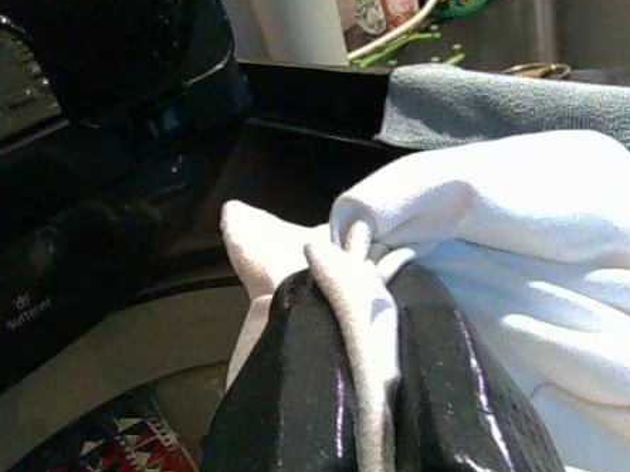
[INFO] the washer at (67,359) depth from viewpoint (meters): 0.439
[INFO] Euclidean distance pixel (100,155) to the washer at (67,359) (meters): 0.173
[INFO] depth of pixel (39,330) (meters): 0.383
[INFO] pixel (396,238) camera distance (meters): 0.094
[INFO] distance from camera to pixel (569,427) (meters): 0.098
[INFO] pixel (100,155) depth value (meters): 0.366
